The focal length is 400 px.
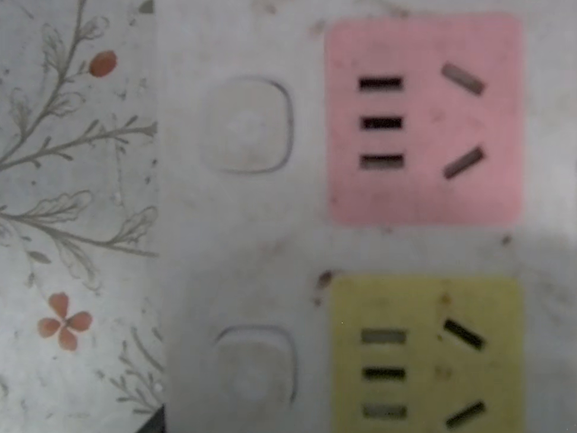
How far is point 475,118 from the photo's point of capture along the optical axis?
0.206 ft

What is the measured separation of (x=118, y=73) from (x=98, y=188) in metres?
0.029

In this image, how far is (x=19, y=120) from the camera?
0.397 feet

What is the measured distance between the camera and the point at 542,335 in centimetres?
6.4

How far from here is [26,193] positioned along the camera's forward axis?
12.3 cm

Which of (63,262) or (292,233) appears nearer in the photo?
(292,233)

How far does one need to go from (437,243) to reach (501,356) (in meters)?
0.022

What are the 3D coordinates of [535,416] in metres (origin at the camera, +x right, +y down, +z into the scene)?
(0.043, 0.033, 0.066)

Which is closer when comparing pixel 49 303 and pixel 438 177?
pixel 438 177

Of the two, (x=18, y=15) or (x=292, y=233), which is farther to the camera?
(x=18, y=15)

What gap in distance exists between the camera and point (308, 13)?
0.068 m

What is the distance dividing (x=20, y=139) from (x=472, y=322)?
12.1 cm

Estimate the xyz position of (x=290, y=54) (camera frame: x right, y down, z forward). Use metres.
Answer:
(0.001, -0.027, 0.070)

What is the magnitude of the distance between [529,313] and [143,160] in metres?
0.097

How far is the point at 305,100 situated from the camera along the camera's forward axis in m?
0.070

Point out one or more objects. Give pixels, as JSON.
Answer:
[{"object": "white plastic power strip", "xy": [245, 6]}]

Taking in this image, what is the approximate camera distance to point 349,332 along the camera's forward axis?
0.237 feet

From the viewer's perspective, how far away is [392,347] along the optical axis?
7.1 centimetres
